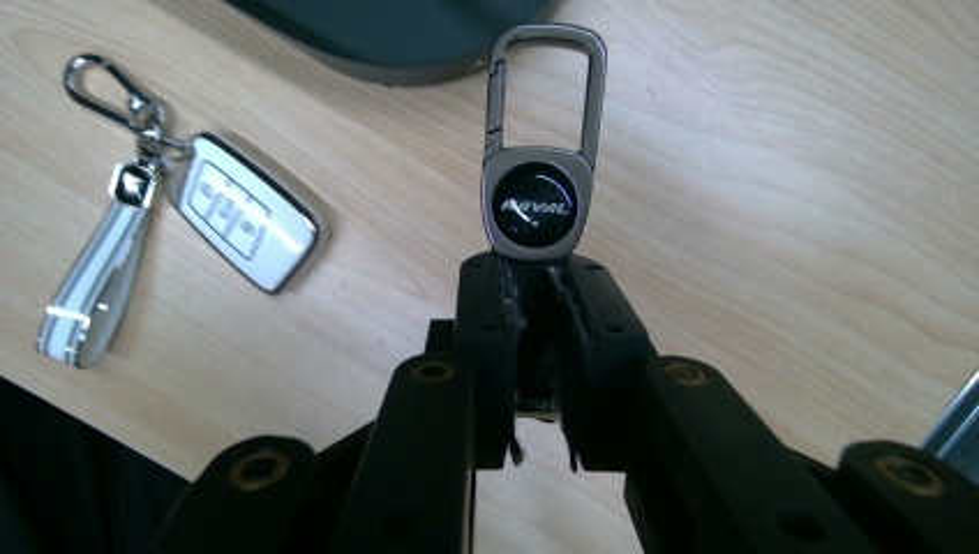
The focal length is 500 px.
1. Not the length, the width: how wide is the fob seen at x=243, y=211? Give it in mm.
37
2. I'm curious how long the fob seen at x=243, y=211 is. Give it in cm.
6.1
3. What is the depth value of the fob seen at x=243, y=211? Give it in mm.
203
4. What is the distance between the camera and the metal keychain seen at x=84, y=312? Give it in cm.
20.6
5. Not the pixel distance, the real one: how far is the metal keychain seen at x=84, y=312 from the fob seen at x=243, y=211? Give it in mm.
80
